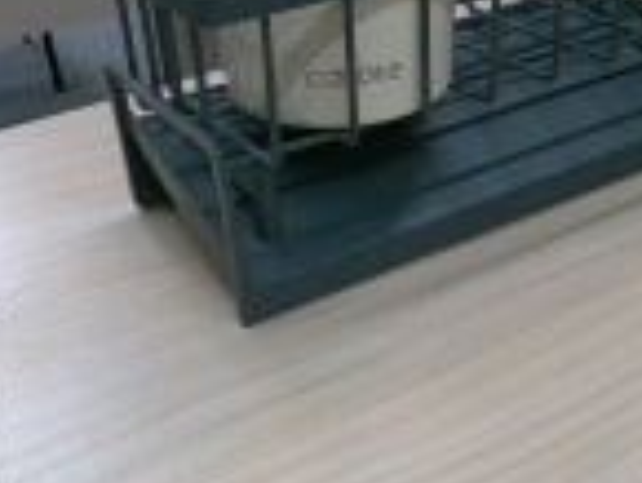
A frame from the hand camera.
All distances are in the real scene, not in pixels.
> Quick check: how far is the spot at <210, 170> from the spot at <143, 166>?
A string stretched from the spot at <210, 170> to the spot at <143, 166> would measure 4.7 centimetres.
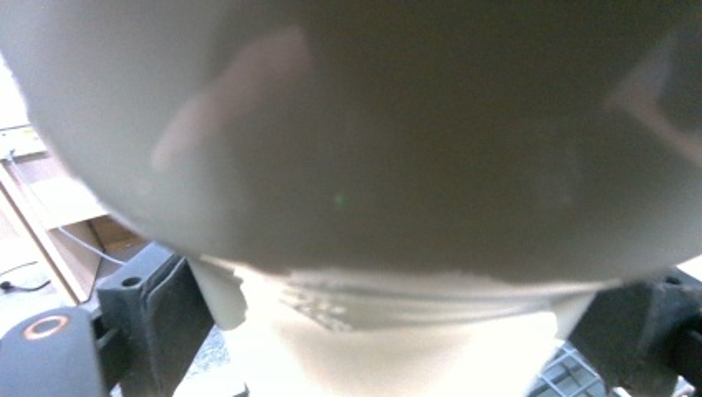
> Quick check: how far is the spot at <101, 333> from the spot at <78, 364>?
A string stretched from the spot at <101, 333> to the spot at <78, 364> would measure 1.5 centimetres.
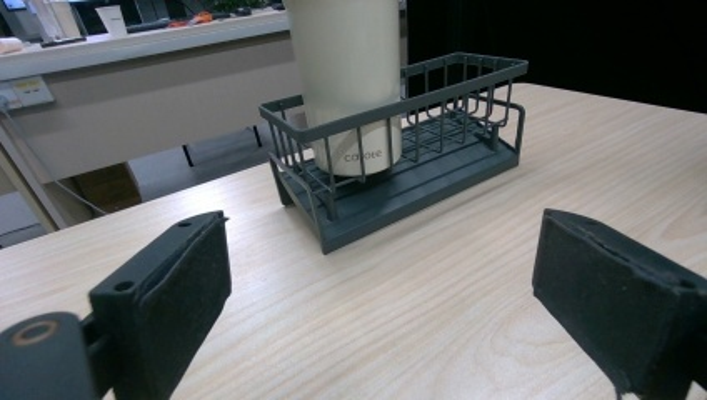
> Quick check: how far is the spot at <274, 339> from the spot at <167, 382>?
A string stretched from the spot at <274, 339> to the spot at <167, 382> would measure 16.7 centimetres.
